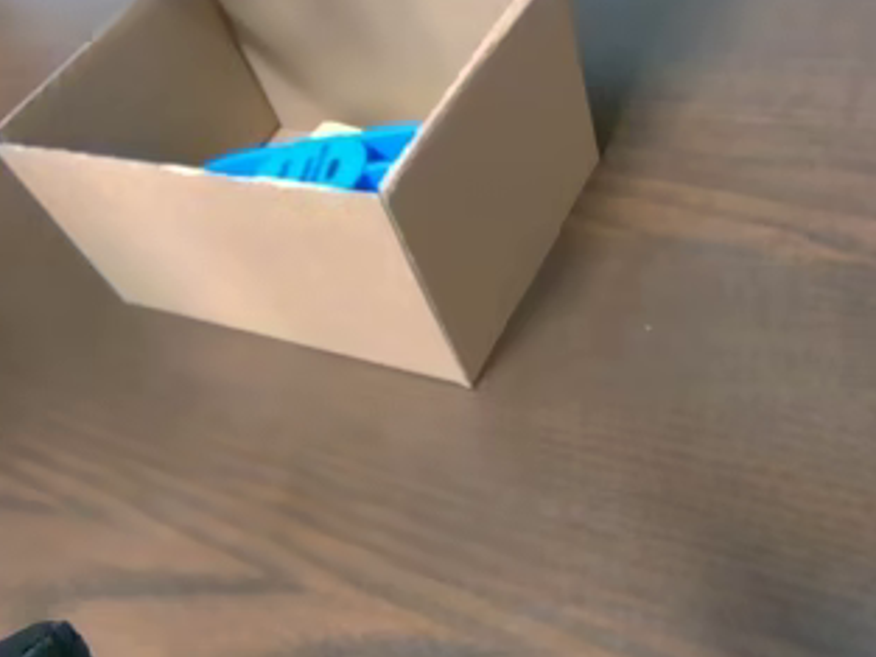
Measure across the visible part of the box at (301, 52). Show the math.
Actual span ≈ 21.2 cm
Edge pixels: (134, 3), (594, 138)
Span in the image = √((594 − 134)² + (138 − 3)²) = 479 px
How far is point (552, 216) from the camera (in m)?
0.382
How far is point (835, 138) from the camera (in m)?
0.390
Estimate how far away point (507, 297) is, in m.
0.360
